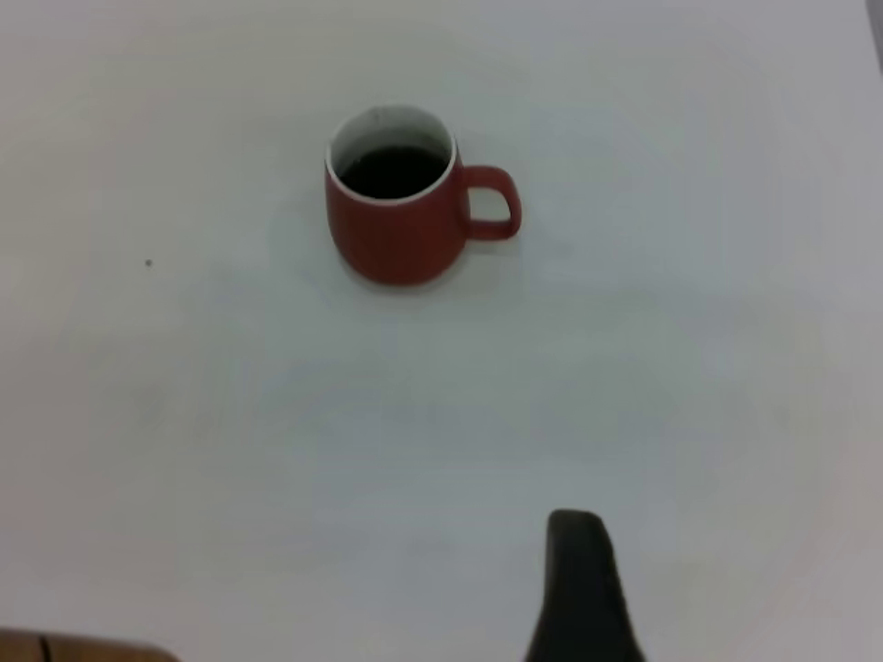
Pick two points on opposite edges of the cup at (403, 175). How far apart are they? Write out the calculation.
Actual size ≈ 11.2 cm
Edge pixels: (369, 111), (451, 264)
Apparent size = √((451 - 369)² + (264 - 111)²) = 174 px
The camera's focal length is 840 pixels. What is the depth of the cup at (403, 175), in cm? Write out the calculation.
Depth = focal length × actual size / apparent size = 840 × 11.2 / 174 = 54.1 cm
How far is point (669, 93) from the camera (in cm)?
64.7
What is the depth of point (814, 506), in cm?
48.7
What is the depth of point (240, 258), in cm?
57.6
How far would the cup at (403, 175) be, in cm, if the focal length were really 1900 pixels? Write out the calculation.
Depth = focal length × actual size / apparent size = 1900 × 11.2 / 174 = 122.3 cm
